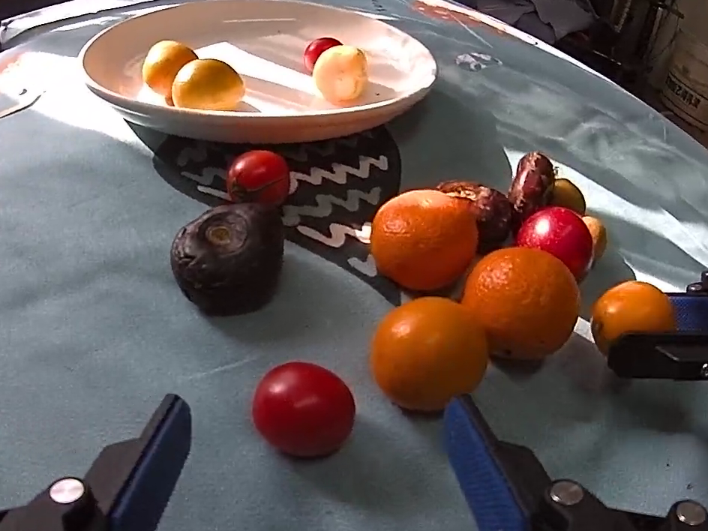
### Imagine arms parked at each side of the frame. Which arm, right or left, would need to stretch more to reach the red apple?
left

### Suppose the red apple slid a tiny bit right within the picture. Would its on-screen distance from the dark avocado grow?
yes

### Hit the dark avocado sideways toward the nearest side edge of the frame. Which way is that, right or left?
left

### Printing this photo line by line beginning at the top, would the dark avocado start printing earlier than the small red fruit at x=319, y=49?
no

